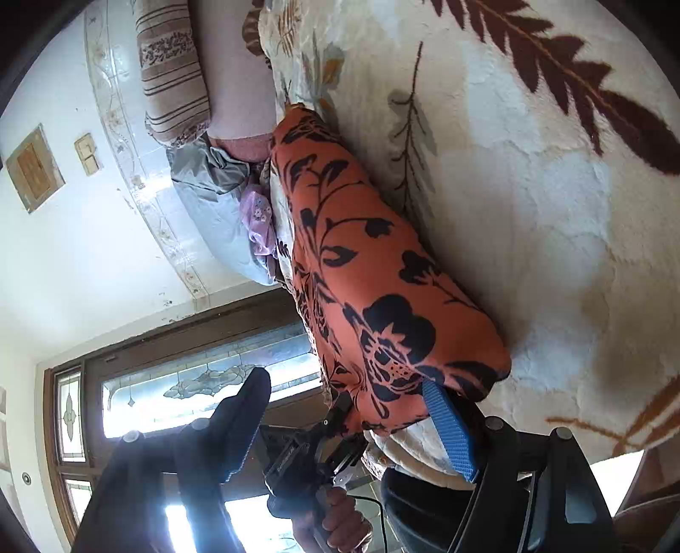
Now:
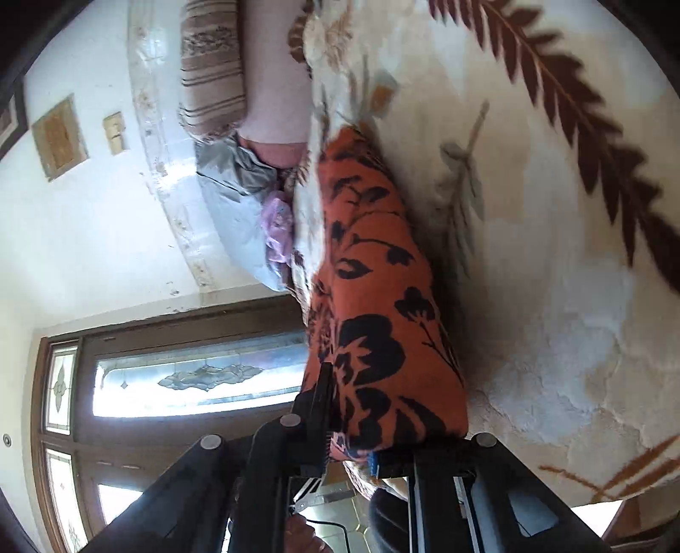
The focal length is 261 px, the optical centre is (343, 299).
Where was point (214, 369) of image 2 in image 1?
[217, 373]
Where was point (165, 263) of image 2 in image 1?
[154, 275]
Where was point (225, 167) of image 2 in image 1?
[199, 170]
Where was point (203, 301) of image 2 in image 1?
[197, 307]
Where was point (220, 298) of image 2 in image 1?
[213, 302]
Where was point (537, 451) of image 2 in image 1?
[540, 402]
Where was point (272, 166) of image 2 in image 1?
[244, 161]
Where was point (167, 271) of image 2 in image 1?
[158, 282]
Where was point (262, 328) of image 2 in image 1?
[258, 325]
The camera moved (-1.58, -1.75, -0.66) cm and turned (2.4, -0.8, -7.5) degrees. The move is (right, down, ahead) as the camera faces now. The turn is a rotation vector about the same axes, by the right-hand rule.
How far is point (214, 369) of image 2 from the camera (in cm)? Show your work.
In image 1: (217, 373)
Lens distortion: too large to triangulate
Depth ≈ 111.2 cm
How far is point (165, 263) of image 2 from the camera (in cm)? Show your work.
In image 1: (154, 275)
Lens distortion: too large to triangulate
Depth ≈ 108.3 cm
